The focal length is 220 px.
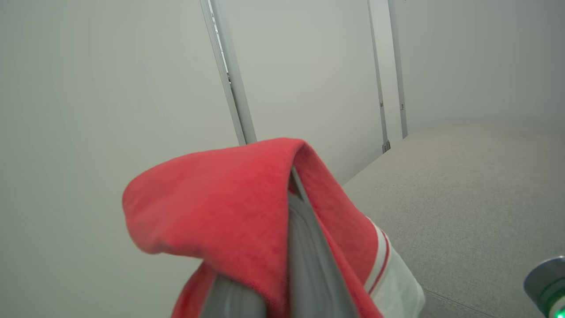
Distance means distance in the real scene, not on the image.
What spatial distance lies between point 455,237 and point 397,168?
1.055 ft

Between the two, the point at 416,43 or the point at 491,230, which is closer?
the point at 491,230

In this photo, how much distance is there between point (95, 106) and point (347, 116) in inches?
41.31

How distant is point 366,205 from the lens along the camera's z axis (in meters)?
0.54

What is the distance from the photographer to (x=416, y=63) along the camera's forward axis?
111.7 centimetres

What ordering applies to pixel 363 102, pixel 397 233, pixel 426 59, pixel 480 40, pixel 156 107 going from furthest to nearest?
1. pixel 363 102
2. pixel 426 59
3. pixel 480 40
4. pixel 156 107
5. pixel 397 233

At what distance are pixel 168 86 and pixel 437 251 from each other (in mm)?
709

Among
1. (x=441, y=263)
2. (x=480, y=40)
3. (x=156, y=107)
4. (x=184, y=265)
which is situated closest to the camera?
(x=441, y=263)

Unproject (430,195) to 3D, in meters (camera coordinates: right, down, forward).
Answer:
(0.345, 0.102, 0.499)

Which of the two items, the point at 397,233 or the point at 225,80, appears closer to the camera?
the point at 397,233

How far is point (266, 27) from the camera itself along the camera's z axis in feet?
2.56

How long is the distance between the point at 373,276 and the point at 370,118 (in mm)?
1354

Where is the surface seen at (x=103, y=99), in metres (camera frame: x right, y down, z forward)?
(-0.417, -0.123, 0.481)

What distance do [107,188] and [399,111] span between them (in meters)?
1.41

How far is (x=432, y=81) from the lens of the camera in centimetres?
109.0

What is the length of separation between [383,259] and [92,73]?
25.34 inches

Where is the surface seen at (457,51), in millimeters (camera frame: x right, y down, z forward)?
(806, -469, 965)

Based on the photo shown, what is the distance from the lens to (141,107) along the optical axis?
0.54 metres

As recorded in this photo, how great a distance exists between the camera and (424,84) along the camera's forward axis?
3.687 feet

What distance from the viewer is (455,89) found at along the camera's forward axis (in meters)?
1.03

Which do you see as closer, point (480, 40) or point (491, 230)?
point (491, 230)

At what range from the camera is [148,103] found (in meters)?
0.55

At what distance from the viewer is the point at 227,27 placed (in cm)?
67.9
